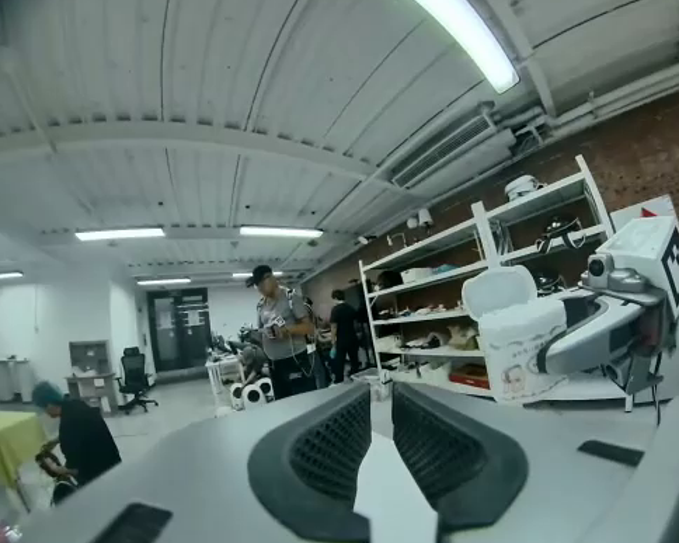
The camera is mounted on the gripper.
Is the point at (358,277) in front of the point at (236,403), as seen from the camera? No.
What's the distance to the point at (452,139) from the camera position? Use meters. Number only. 1.86
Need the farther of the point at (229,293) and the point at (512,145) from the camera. point at (229,293)
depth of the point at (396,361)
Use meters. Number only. 3.52
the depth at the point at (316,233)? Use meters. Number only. 3.50
